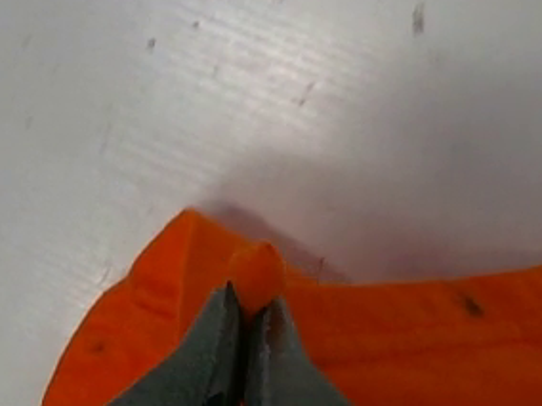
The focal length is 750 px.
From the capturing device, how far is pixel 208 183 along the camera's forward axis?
0.261 m

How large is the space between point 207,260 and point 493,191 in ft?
0.327

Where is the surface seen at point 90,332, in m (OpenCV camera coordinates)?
(-0.066, 0.047, 0.271)

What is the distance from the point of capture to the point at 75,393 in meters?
0.271

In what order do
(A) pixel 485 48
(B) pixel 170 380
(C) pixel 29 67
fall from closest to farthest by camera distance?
(B) pixel 170 380, (A) pixel 485 48, (C) pixel 29 67

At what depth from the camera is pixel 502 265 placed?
252 millimetres

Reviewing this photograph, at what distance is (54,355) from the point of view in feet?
0.907

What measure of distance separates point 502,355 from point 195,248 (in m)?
0.110

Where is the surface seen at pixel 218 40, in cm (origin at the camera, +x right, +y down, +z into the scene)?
(-1.8, -5.5, 25.5)

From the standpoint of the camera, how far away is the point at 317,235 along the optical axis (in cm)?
25.9

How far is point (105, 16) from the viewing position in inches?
10.20

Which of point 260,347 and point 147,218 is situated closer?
point 260,347

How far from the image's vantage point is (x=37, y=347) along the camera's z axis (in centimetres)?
27.7

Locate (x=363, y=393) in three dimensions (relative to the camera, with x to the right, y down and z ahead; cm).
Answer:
(3.0, 6.2, 24.3)

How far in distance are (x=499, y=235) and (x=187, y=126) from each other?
0.112 meters

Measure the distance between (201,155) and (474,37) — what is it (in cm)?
10.0

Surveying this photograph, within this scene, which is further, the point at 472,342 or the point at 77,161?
the point at 77,161

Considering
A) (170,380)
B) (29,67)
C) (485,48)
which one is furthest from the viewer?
(29,67)

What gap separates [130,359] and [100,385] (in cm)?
1.5

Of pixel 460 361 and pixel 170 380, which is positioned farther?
pixel 460 361

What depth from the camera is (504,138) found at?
0.247m

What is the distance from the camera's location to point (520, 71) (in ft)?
0.800

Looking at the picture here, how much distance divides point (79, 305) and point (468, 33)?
0.545ft
